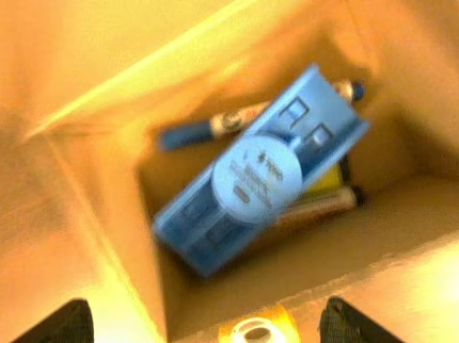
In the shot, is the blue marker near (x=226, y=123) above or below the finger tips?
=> Above.
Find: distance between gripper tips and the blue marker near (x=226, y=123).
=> 167 mm.
